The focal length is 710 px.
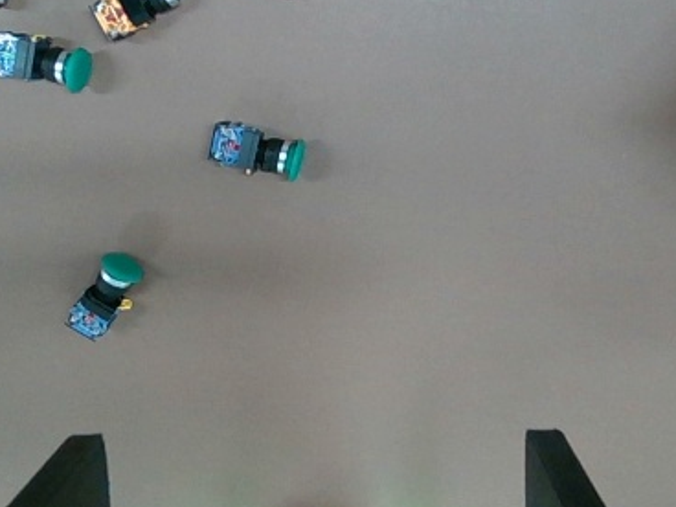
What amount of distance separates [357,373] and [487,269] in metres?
0.162

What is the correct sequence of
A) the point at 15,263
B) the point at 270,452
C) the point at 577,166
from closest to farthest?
the point at 577,166 < the point at 15,263 < the point at 270,452

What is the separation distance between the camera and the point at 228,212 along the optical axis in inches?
25.71

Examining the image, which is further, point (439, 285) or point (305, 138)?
point (439, 285)

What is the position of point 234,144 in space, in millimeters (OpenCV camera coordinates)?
(-88, -94, 605)

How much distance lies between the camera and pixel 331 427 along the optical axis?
28.30 inches

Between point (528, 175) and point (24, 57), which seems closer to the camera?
point (24, 57)

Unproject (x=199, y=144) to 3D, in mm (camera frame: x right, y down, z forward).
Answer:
(-124, -98, 634)

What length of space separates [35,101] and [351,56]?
0.925 feet

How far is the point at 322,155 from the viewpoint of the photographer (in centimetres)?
63.5

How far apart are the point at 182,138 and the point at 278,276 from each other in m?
0.153

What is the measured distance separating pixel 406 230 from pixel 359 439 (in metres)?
0.220

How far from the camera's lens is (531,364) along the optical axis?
693 mm

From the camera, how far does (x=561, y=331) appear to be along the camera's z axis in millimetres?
682

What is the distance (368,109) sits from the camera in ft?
2.036

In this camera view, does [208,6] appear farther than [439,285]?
No

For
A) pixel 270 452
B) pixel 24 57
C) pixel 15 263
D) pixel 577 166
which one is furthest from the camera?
pixel 270 452

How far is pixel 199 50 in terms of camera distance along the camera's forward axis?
60.8 cm

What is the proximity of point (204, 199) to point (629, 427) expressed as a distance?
0.470 meters

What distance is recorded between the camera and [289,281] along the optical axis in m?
0.673

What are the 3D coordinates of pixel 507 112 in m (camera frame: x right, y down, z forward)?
(0.151, -0.125, 0.619)

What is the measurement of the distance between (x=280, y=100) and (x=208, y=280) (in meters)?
0.182

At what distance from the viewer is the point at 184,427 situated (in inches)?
28.44
